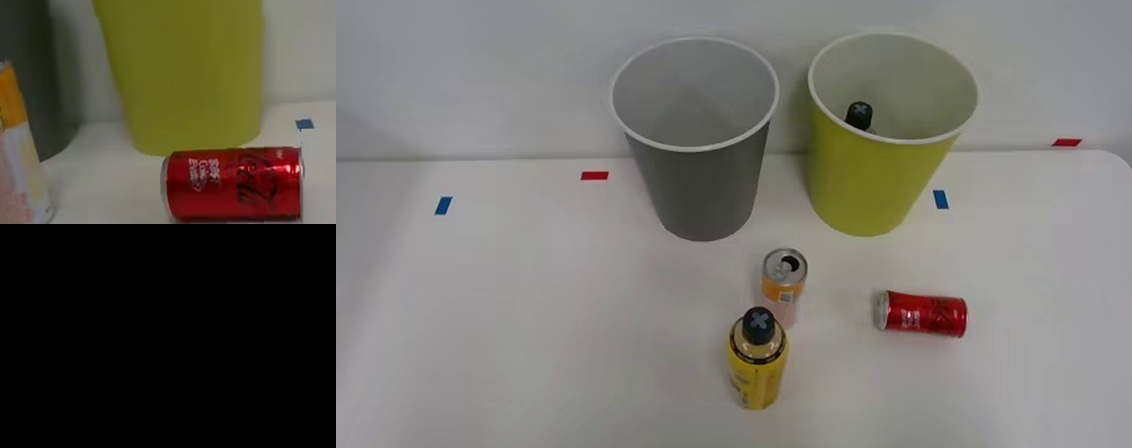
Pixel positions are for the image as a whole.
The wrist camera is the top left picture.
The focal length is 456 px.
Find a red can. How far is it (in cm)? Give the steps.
Location: (234, 182)
Endpoints: (161, 185), (301, 183)
Size in the image = √((301 − 161)² + (185 − 183)²) = 140 px
Real size ≈ 10.2 cm
Distance from the camera = focal length × real size / size in the image = 456 × 10.2 / 140 = 33.2 cm
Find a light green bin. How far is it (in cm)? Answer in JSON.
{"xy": [180, 28], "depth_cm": 43.4}
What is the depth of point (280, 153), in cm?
33.1
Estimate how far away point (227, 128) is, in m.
0.491
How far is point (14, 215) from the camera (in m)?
0.359
